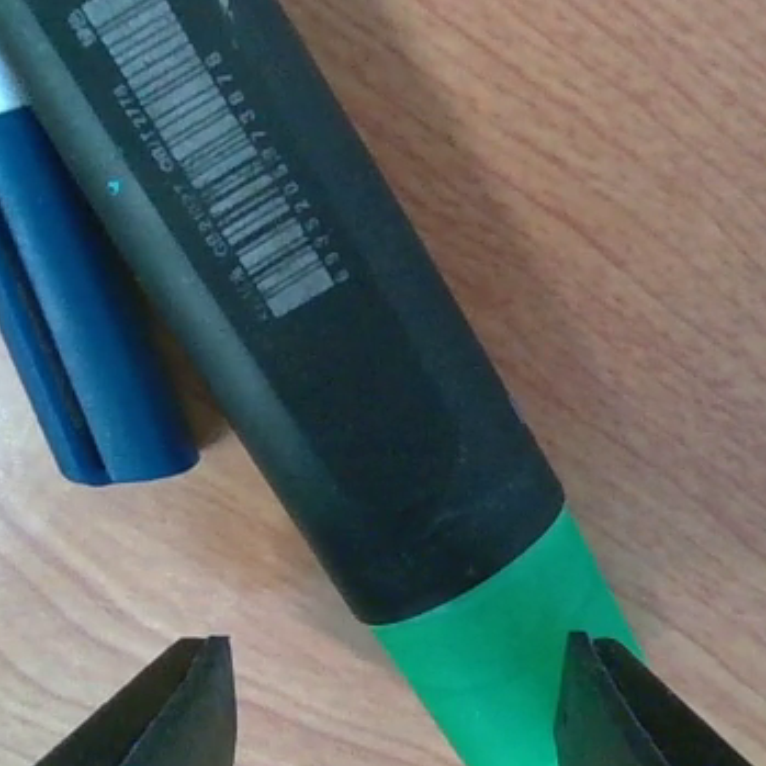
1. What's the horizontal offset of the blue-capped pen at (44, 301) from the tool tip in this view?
Laterally, the blue-capped pen at (44, 301) lies away from the gripper tips by 3.6 cm to the left.
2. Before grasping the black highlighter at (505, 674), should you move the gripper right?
Yes.
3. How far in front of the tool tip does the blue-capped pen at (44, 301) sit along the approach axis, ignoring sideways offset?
Along the gripper's pointing direction, the blue-capped pen at (44, 301) lies ahead of the fingertips by 0.9 cm.
